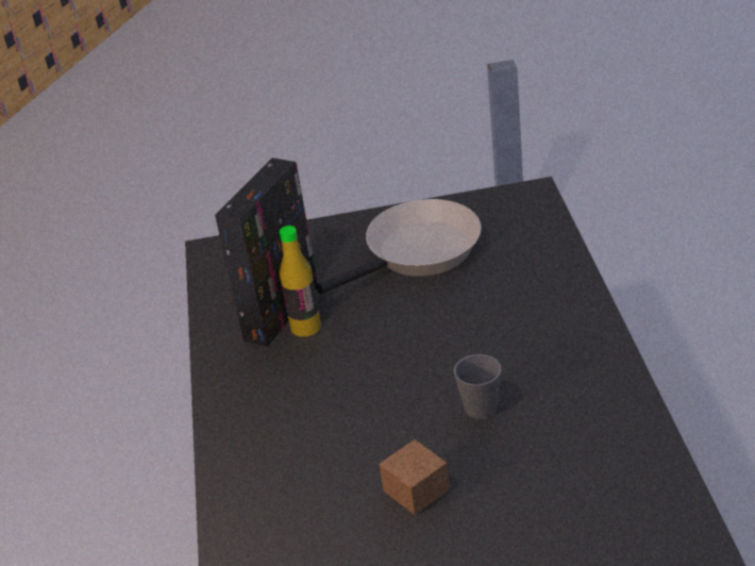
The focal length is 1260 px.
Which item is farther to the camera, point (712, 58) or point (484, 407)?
point (712, 58)

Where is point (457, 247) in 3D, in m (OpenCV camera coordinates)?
(0.166, -0.074, 2.636)

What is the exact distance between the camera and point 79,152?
456.1 cm

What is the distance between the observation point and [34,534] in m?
3.070

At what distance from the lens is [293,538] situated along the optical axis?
6.724 feet

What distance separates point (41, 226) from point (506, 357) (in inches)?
90.75

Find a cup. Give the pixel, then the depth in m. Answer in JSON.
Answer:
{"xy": [478, 384], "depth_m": 2.161}

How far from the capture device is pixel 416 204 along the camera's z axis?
8.927ft

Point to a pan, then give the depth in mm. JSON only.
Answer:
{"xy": [415, 241], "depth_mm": 2673}

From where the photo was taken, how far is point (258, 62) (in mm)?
4974

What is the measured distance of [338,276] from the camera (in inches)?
98.23

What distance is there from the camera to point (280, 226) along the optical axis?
2.407m

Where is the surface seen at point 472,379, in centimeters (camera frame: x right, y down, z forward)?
(16.9, 17.2, 224.5)

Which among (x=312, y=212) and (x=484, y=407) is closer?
(x=484, y=407)

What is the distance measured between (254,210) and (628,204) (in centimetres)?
188.8

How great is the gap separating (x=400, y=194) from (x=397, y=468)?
83.50 inches

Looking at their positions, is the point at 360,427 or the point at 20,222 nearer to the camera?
the point at 360,427

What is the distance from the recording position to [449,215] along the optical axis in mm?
2705

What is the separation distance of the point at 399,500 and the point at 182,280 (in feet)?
6.288
